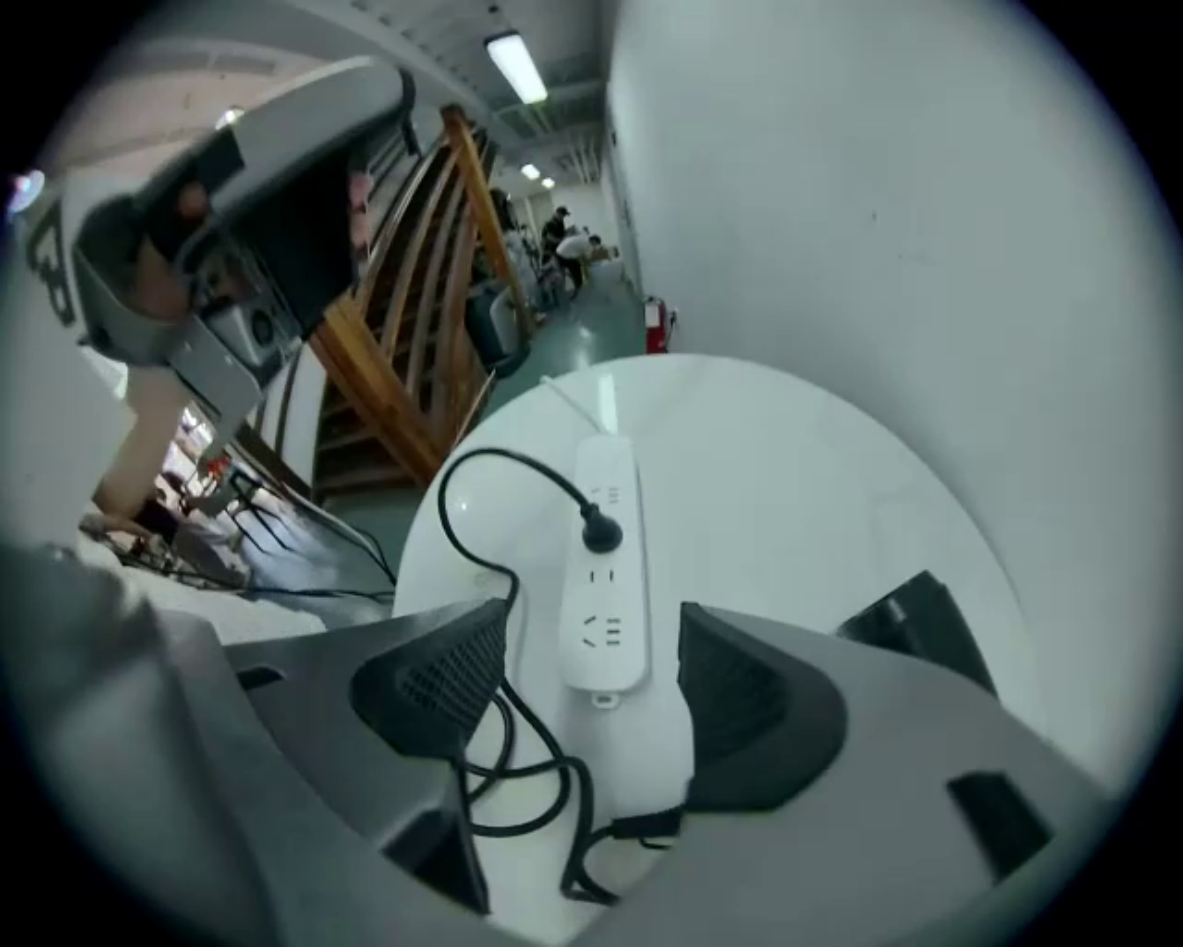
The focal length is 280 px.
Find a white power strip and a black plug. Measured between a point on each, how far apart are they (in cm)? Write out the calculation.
White power strip: pixel (605, 587), depth ≈ 17.1 cm
Black plug: pixel (601, 531), depth ≈ 18.5 cm
Offset across the image ≈ 3.4 cm
Depth offset = 18.5 - 17.1 = 1.4 cm
Straight-line distance = √(offset across the image² + depth offset²) = √(3.4² + 1.4²) = 3.7 cm
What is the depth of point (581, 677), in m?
0.140
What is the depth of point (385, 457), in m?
1.630
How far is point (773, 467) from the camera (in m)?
0.236
